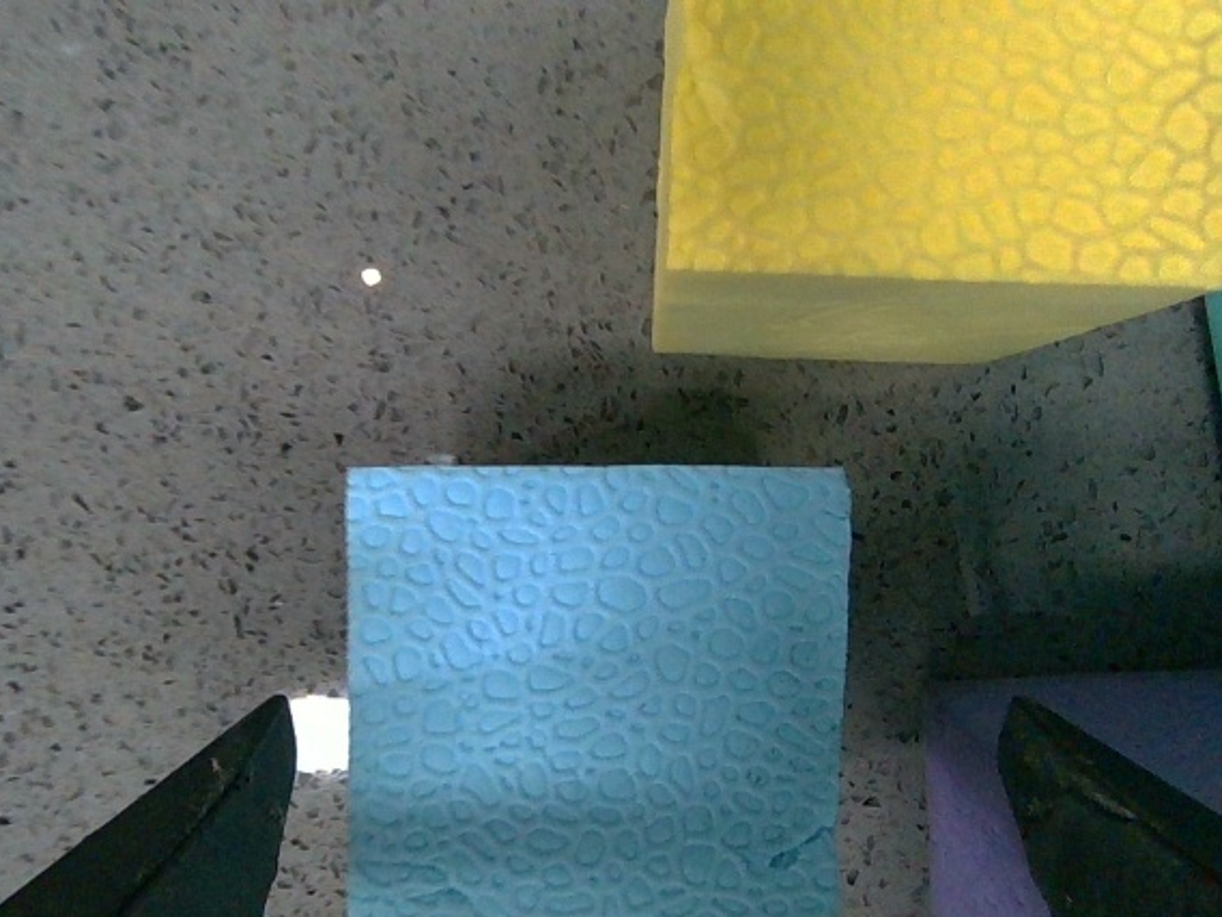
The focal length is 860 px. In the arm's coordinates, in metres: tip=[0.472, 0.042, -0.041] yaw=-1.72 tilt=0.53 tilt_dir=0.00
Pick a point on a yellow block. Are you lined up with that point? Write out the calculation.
Yellow block: pixel (947, 173)
Going straight down, the gripper lands at: (627, 719)
Offset right in the picture ≈ 0.030 m
Offset up in the picture ≈ 0.057 m
Picture right, in the arm's axes = (cos(yaw), sin(yaw)) = (cos(-1.72), sin(-1.72)) = (-0.149, -0.989)
Picture up, in the arm's axes = (-sin(yaw), cos(yaw)) = (0.989, -0.149)
Move = offset right · picture right + offset up · picture up = 0.030 · (-0.149, -0.989) + 0.057 · (0.989, -0.149) = (0.052, -0.038) m
Goal = tip + move = (0.472, 0.042) + (0.052, -0.038) = (0.524, 0.004) m
Distance to move = √(0.052² + (-0.038)²) = 0.064 m
Lined up (within 0.02 m)? 0.064 ≥ 0.02, so no
